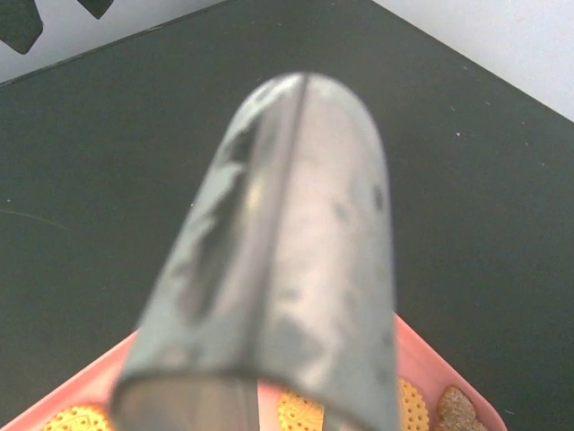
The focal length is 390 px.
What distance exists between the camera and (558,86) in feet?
1.50

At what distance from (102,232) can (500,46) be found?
0.50 metres

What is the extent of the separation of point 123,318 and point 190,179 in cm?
13.7

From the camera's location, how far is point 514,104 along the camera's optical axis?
1.456ft

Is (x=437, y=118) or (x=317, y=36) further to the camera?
(x=317, y=36)

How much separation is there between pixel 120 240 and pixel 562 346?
352 mm

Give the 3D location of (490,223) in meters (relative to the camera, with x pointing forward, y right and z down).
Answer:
(0.349, 0.181, 0.007)

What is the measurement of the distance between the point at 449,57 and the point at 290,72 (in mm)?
205

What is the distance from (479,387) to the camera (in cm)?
27.0

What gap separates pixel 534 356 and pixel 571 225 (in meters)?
0.14

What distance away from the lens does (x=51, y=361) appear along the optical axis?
0.26 m

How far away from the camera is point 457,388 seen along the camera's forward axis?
26.1 cm

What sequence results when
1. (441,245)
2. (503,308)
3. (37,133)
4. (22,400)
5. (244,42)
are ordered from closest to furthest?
(22,400) < (503,308) < (441,245) < (37,133) < (244,42)

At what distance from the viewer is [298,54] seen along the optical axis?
0.47m

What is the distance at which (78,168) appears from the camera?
1.168 feet

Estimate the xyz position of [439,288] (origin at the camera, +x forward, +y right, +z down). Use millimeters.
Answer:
(310, 120, 58)

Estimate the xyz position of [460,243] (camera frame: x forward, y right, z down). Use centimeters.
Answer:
(33.5, 14.8, 2.4)

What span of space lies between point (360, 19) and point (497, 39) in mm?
172

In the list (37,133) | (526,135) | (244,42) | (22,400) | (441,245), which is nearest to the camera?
(22,400)

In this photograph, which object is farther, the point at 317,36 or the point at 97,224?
the point at 317,36

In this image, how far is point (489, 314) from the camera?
301mm

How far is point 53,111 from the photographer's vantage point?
396mm

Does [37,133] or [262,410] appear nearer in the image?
[262,410]
